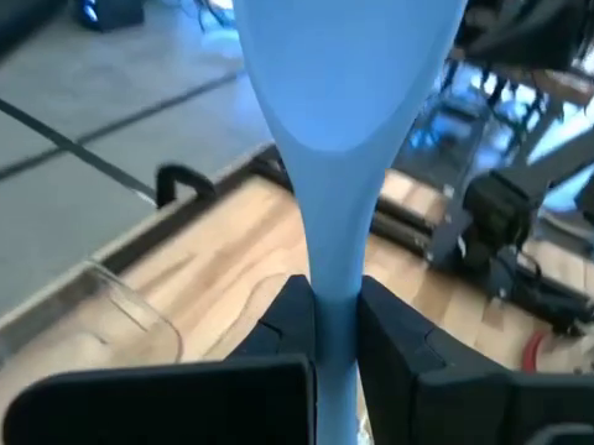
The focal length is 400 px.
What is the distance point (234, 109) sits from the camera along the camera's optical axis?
2576 mm

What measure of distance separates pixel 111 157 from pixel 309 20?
2151 mm

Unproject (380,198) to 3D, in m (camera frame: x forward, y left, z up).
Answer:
(0.647, -0.136, 0.039)

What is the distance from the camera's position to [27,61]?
258.6 centimetres

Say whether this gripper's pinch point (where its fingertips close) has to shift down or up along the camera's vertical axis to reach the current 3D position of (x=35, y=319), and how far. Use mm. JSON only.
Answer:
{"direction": "down", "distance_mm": 78}

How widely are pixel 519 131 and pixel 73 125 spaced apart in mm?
2696

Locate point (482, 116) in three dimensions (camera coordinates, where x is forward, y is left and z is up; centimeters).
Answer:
(273.6, -128.4, 73.3)

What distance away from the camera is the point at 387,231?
597 millimetres

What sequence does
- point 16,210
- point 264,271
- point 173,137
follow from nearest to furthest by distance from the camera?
point 264,271 → point 16,210 → point 173,137

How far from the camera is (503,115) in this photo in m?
2.674

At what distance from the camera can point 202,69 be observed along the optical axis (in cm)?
293.3

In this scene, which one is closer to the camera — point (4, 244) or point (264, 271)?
point (264, 271)

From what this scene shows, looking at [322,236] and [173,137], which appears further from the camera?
[173,137]

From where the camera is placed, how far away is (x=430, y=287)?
542 millimetres

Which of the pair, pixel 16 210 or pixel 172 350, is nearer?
pixel 172 350

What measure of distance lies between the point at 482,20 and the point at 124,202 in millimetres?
1695

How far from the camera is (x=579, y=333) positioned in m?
0.440

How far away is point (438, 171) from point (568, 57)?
6.718ft

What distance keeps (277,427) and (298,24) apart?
0.247ft

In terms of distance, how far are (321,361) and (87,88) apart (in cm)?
284.3

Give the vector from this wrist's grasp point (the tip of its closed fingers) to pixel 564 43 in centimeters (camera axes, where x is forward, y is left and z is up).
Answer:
(18.6, -18.9, 15.5)

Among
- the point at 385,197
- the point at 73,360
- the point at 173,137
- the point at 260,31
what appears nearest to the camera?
the point at 260,31

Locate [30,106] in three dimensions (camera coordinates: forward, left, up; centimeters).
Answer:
(222.1, 145.9, 63.3)

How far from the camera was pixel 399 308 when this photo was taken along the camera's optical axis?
0.082 m

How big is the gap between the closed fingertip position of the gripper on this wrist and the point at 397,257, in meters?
0.487

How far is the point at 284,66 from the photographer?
0.083m

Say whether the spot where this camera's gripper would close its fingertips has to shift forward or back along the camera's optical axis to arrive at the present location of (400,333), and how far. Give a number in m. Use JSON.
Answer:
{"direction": "back", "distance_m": 0.038}
